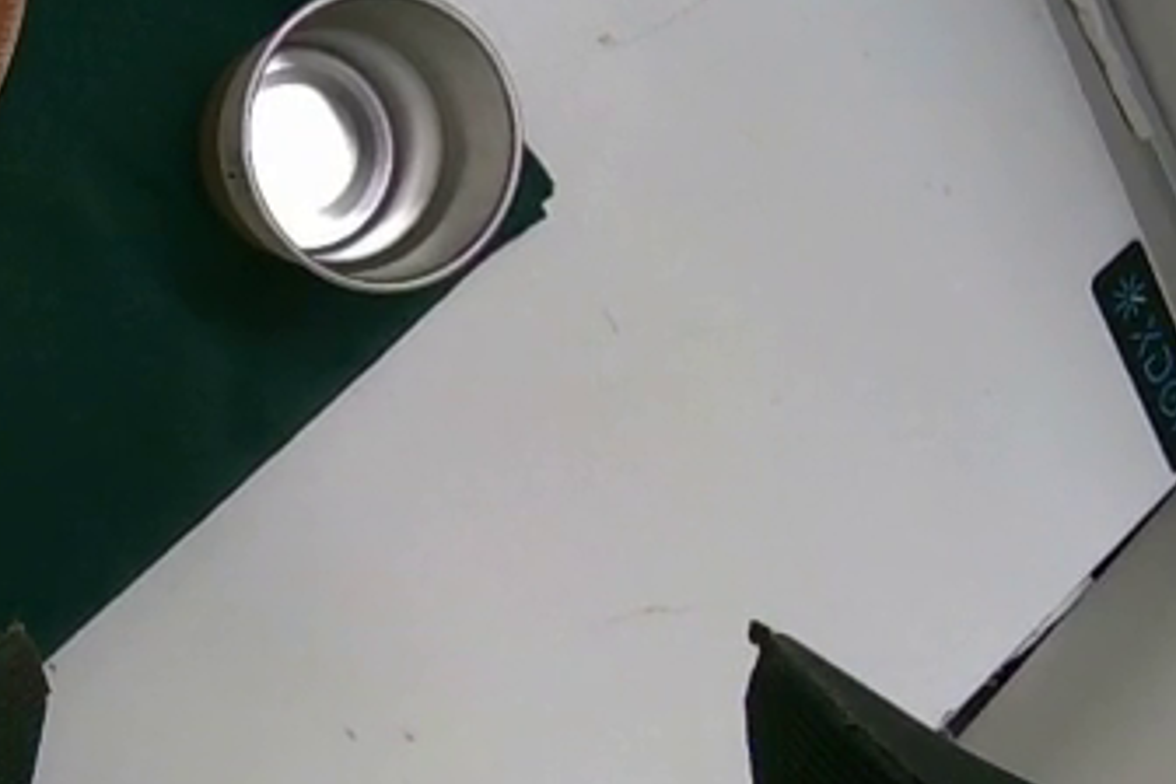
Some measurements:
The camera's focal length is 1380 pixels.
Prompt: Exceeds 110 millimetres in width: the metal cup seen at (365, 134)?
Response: Nope.

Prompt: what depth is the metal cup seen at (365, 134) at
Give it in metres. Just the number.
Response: 0.439

